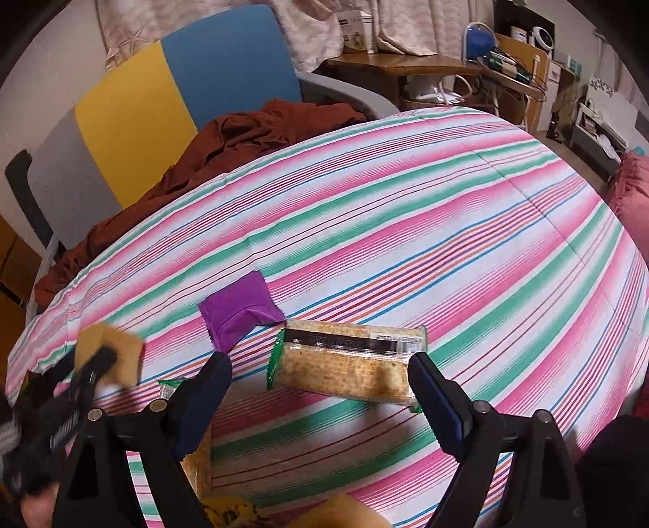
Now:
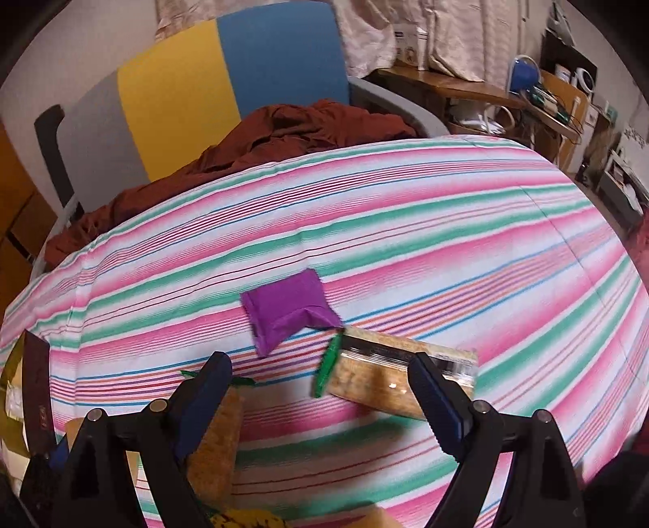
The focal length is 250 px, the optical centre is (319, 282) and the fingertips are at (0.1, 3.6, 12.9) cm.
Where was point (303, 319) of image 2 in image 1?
[251, 319]
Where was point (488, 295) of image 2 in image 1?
[438, 267]
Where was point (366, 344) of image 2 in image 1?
[305, 334]
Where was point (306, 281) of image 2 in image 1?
[252, 283]
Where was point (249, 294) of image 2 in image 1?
[204, 303]
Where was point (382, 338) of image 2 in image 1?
[322, 326]
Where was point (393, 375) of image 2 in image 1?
[334, 360]
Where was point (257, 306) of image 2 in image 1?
[211, 313]
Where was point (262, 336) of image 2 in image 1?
[217, 339]
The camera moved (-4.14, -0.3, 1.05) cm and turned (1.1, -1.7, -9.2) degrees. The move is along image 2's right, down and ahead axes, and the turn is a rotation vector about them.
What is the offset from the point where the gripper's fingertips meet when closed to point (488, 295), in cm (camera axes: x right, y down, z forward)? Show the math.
In image 1: (438, 267)
Lens distortion: too large to triangulate
Depth by eye ≈ 18.5 cm
Right of the camera ≈ 15.1 cm
Down from the camera ≈ 1.1 cm
From the fingertips = (right, down, depth) − fingertips = (15.1, 1.1, 18.5) − (0.1, 3.6, 12.9) = (15.0, -2.5, 5.6) cm
Would closing now pinch that exact spot? no
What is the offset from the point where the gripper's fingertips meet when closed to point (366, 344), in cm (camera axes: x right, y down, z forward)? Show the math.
In image 1: (305, 334)
Lens distortion: small
With the camera's turn undone = (305, 334) rotated by (-1.1, 1.7, 9.2) degrees = (304, 337)
Disparity in x = 304 − 366 = -62 px
Pixels from centre = 304 − 319 = -15 px
Depth = (focal length × move right − pixels from centre × move ahead) / disparity = (250 × (-4.14) − (-15) × 1.05) / (-62) = (-1035 − (-15.75)) / (-62) = -1019.25 / (-62) = 16.4 cm
Right of the camera = (x − centre x) × depth / focal length = (366 − 319) × 16.4 / 250 = 3.1 cm
Down from the camera = (y − centre y) × depth / focal length = (344 − 282) × 16.4 / 250 = 4.1 cm
From the fingertips = (right, down, depth) − fingertips = (3.1, 4.1, 16.4) − (0.1, 3.6, 12.9) = (3.0, 0.5, 3.5) cm
Would closing now pinch that exact spot? no
